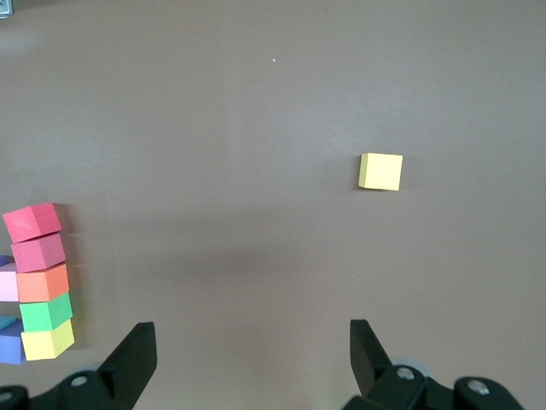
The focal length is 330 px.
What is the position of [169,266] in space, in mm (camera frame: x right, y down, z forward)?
(-222, 125, 693)

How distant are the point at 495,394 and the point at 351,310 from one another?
61.8cm

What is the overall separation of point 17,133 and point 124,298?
1.337 feet

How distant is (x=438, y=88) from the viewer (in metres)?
0.618

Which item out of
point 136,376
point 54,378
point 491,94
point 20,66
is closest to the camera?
point 136,376

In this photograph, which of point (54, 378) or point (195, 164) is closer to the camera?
point (195, 164)

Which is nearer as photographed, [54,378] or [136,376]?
[136,376]

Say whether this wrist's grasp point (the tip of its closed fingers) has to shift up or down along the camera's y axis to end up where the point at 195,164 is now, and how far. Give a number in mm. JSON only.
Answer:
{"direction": "up", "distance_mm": 144}

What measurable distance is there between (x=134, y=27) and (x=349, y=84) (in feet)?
1.415

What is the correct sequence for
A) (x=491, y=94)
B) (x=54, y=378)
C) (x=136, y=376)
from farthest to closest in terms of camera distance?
(x=54, y=378) > (x=491, y=94) > (x=136, y=376)

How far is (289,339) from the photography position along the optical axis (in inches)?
27.45

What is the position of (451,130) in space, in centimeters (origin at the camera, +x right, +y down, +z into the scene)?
(33.7, -14.5, 62.5)

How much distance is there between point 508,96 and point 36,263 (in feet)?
3.142

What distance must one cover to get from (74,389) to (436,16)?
0.738m

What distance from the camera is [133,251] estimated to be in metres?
0.693

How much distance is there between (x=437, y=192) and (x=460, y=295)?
0.708 ft

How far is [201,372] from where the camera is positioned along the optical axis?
0.719 m

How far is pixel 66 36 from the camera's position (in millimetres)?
647

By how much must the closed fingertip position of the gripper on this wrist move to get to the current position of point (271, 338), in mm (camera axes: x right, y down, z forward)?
(3, 221, 536)

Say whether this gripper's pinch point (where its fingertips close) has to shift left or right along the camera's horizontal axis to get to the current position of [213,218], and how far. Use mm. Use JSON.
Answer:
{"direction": "left", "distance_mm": 114}

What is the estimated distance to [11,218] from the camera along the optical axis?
627 millimetres

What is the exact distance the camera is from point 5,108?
672 millimetres

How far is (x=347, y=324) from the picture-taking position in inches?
27.00

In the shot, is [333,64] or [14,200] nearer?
[333,64]

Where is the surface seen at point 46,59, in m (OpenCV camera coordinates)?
(-0.458, -0.294, 0.655)

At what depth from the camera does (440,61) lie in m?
0.611

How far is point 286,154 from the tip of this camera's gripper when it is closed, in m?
0.513
